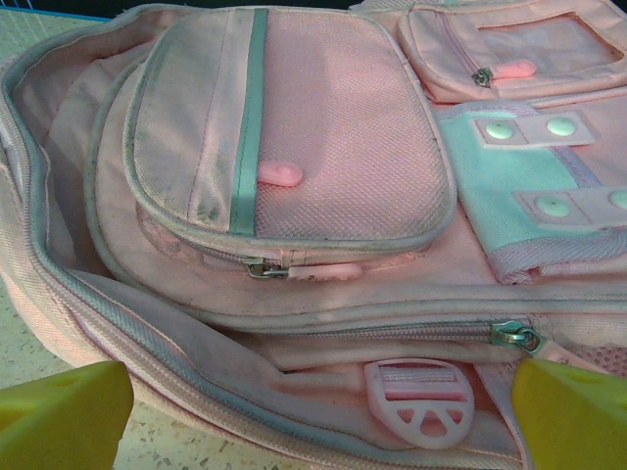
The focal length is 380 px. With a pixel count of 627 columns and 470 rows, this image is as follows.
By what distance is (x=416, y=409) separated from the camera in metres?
0.116

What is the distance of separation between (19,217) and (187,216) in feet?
0.199

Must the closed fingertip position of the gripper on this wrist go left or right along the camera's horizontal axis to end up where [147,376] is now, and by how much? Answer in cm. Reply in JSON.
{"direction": "left", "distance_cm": 5.3}

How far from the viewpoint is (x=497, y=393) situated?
12.4 cm

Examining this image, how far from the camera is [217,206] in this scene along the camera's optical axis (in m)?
0.148

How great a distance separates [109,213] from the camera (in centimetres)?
16.3

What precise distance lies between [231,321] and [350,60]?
18.3cm

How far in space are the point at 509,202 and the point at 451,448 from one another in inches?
4.25

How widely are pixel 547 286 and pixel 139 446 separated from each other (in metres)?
0.167

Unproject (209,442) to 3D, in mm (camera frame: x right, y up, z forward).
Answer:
(-41, -79, 147)

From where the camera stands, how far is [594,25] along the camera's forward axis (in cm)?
27.6

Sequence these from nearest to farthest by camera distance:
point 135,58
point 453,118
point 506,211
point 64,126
point 506,211 < point 64,126 < point 453,118 < point 135,58

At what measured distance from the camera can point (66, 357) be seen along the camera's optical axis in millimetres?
146

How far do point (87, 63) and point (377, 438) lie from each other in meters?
0.255

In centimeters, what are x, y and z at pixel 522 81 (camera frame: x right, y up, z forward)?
(13.1, 10.0, 24.0)

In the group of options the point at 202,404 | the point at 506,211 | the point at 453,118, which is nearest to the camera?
the point at 202,404

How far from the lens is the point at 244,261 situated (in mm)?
145

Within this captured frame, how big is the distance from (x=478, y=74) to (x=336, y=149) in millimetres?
126

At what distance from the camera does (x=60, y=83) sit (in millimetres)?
205

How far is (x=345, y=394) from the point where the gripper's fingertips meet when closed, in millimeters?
47

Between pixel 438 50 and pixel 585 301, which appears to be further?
pixel 438 50

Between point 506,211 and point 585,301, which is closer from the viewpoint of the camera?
point 585,301

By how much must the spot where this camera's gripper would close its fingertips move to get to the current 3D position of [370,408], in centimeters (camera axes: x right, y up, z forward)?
(1.7, -2.1, 3.2)

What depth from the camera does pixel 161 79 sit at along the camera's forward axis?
19.2cm

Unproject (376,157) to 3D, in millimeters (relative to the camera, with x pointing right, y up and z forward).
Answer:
(29, 39, 182)

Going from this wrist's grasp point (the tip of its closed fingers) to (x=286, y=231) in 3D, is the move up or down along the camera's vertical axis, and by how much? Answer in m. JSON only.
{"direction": "up", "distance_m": 0.037}

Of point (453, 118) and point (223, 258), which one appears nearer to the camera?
point (223, 258)
